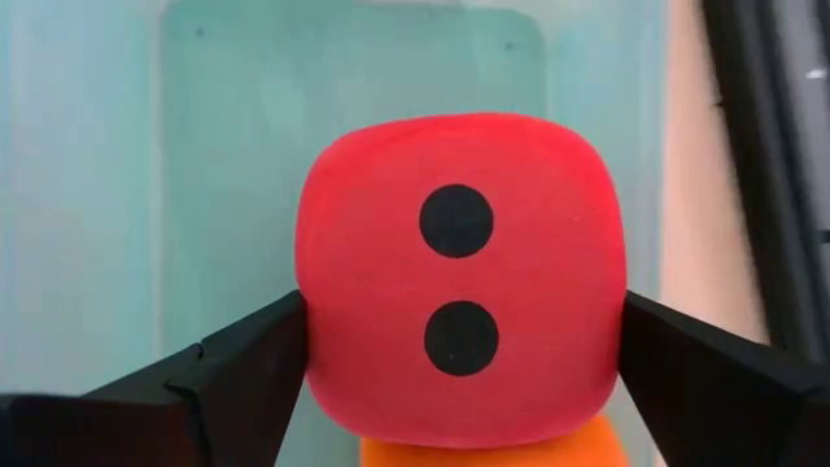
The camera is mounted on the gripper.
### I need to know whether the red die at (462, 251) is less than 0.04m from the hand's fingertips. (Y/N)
Y

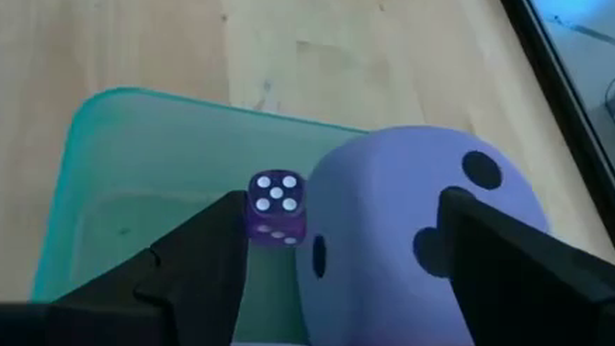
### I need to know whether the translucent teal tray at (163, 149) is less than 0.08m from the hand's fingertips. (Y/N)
N

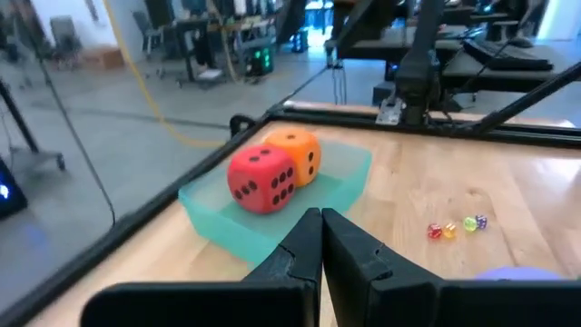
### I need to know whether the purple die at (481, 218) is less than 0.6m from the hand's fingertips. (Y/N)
Y

